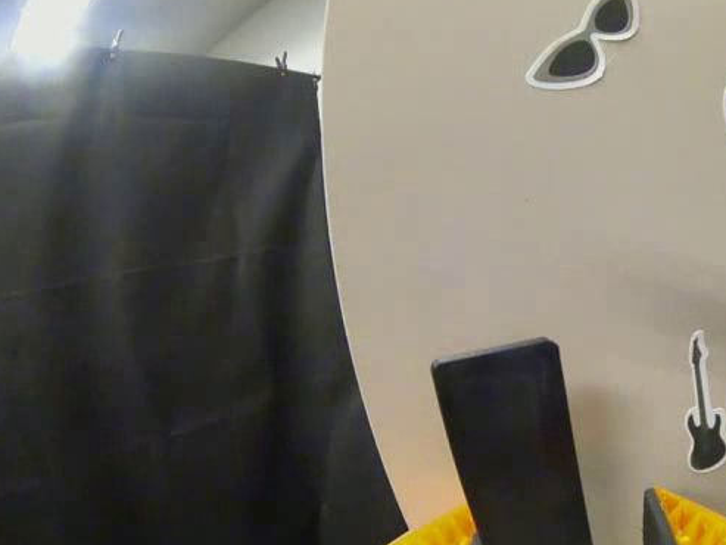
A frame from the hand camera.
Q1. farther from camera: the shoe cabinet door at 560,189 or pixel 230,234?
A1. Pixel 230,234.

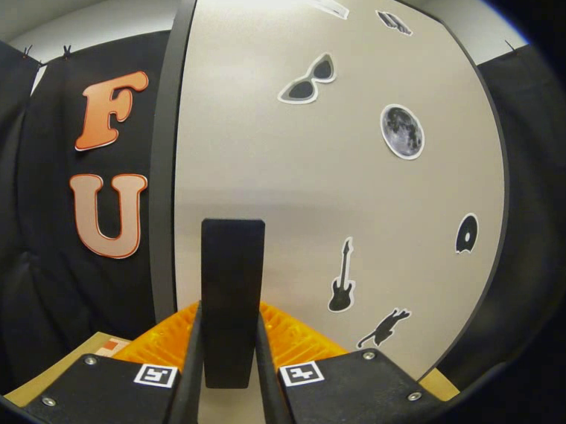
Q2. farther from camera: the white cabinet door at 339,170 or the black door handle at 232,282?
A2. The white cabinet door.

